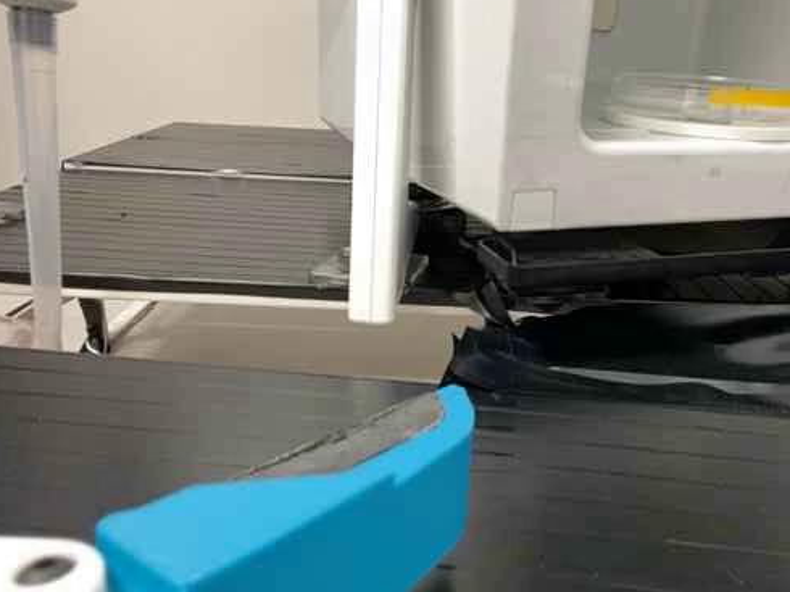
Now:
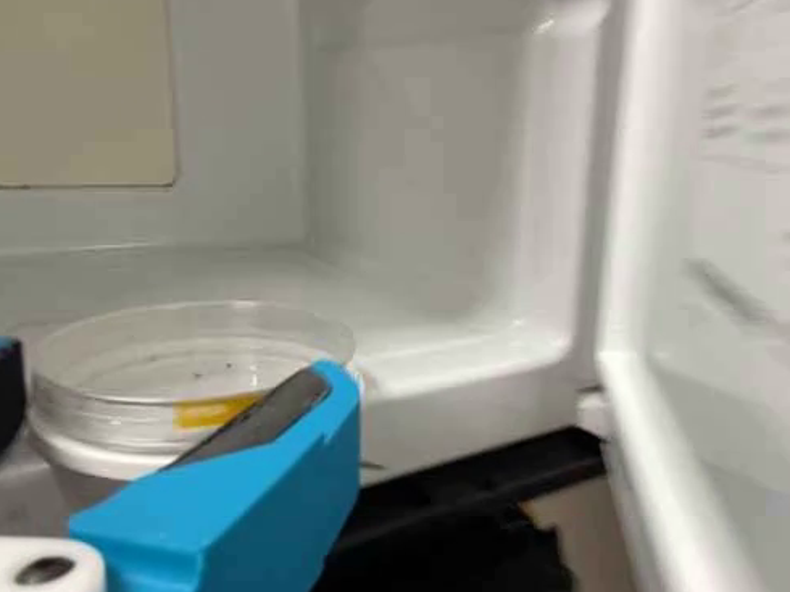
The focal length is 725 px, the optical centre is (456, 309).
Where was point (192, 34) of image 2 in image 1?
out of view
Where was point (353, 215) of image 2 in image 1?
[767, 59]
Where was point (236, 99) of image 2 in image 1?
out of view
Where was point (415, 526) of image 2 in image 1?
out of view
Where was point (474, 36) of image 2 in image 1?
out of view
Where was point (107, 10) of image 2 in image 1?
out of view
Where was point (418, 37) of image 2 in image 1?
out of view
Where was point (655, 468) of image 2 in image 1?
out of view
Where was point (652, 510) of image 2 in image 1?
out of view
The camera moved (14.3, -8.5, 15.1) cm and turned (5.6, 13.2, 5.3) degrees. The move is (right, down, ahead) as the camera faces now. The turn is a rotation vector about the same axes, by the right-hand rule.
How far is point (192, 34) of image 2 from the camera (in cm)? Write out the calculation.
Same point in image 1: out of view, so can't triangulate
Estimated depth ≈ 43.1 cm
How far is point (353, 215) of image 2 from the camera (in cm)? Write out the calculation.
Same point in image 1: (767, 59)
Lens distortion: small
Without the rotation = (767, 59) rotated by (-5.6, -13.2, -5.3) degrees = (560, 131)
Parallax in x = 560 − 353 = 207 px
Pixels from centre = 560 − 456 = 104 px
Depth = (focal length × move right − pixels from centre × move ahead) / parallax = (725 × 14.3 − 104 × 15.1) / 207 = (10367.5 − 1570.4) / 207 = 8797.1 / 207 = 42.5 cm
